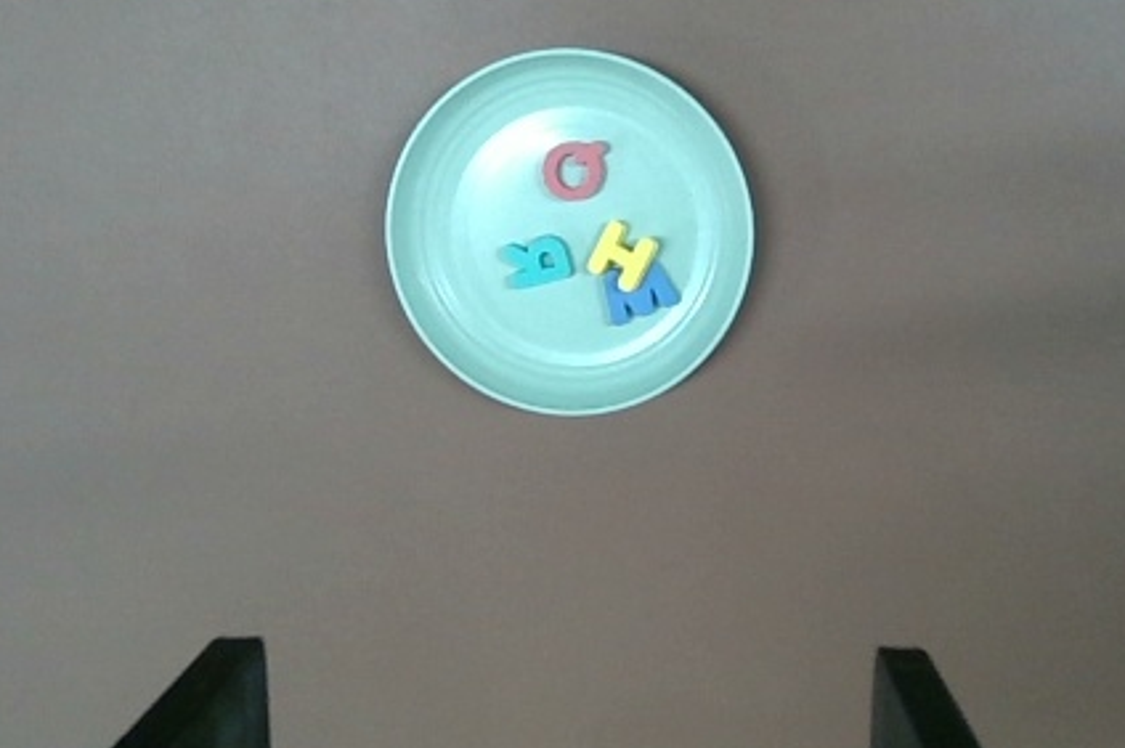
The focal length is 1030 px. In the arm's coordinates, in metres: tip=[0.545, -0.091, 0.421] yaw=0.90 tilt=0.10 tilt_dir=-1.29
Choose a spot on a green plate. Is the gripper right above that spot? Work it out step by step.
Green plate: pixel (497, 200)
Where the gripper would land: (660, 297)
Error right in the picture ≈ -0.090 m
Error up in the picture ≈ 0.056 m
Picture right, in the arm's axes = (cos(yaw), sin(yaw)) = (cos(0.90), sin(0.90)) = (0.622, 0.783)
Picture up, in the arm's axes = (-sin(yaw), cos(yaw)) = (-0.783, 0.622)
Move = error right · picture right + error up · picture up = -0.090 · (0.622, 0.783) + 0.056 · (-0.783, 0.622) = (-0.100, -0.036) m
Goal = tip + move = (0.545, -0.091) + (-0.100, -0.036) = (0.445, -0.127) m
Length of the move = √((-0.100)² + (-0.036)²) = 0.106 m
Lined up (within 0.02 m)? 0.106 ≥ 0.02, so no
